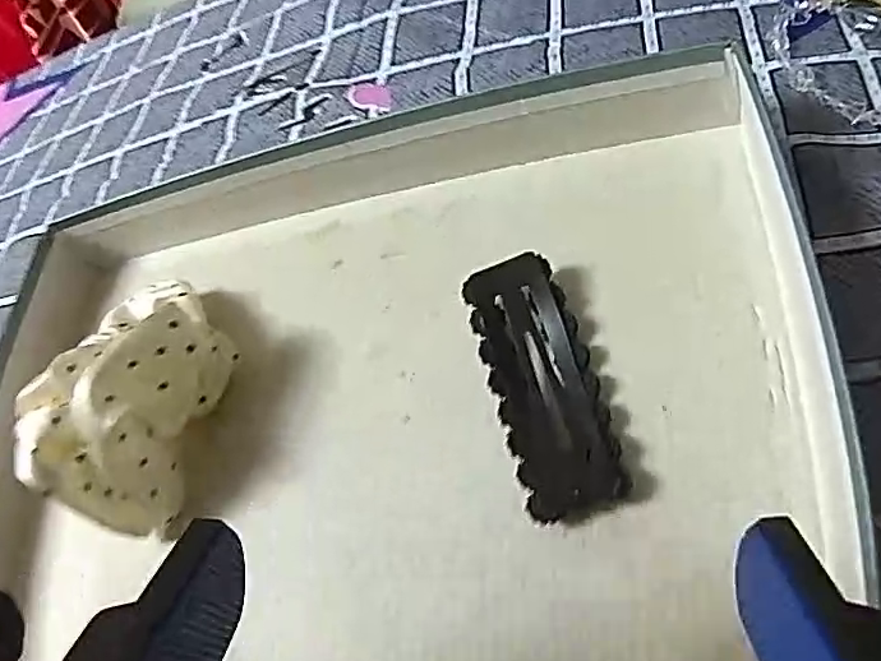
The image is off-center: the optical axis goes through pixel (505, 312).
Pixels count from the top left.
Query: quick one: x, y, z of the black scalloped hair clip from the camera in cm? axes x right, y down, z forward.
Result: (1.7, 2.0, 21.2)
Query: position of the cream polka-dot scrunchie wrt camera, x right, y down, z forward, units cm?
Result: (-10.9, 2.5, 22.4)
